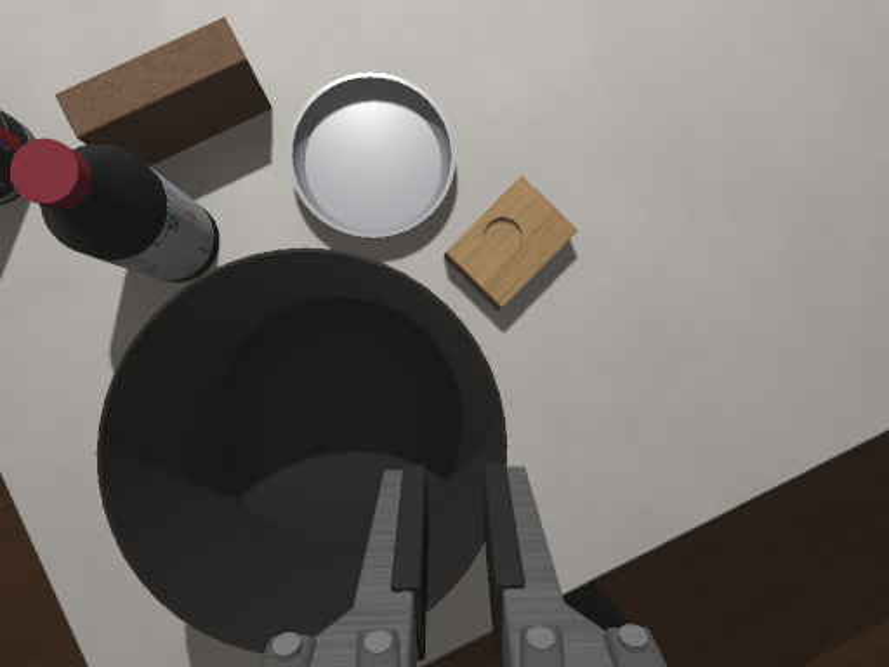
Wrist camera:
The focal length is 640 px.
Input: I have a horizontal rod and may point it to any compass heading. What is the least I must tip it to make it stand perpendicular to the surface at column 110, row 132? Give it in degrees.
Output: 1
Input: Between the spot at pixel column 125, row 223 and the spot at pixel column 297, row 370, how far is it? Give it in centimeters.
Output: 16.2
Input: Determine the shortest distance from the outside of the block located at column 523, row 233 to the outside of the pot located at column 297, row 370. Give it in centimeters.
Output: 4.4
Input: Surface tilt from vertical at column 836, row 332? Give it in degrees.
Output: 90
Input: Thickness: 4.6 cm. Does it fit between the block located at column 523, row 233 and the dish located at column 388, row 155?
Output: no
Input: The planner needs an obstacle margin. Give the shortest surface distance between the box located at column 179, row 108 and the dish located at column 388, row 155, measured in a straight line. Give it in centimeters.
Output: 2.5
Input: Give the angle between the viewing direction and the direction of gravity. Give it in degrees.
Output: 4
